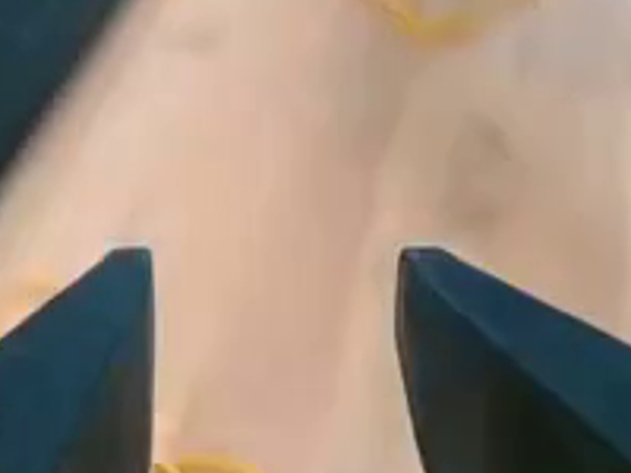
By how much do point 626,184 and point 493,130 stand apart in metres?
0.059

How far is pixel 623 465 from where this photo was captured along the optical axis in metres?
0.069

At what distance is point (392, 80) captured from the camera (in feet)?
1.572

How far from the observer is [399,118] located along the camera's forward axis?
0.459m

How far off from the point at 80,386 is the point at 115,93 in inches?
16.49

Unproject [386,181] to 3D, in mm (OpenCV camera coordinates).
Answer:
(28, -23, 428)

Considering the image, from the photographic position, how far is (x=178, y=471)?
1.089 feet

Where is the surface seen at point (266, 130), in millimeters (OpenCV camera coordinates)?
(-22, -47, 455)

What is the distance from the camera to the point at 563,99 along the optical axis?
0.465m

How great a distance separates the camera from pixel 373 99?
47.0cm

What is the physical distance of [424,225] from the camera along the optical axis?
410 mm

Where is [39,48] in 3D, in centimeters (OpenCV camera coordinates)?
(-13.5, -9.2, 48.3)

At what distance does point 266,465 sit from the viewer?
1.096 ft

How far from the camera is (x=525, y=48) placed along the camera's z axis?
494 millimetres
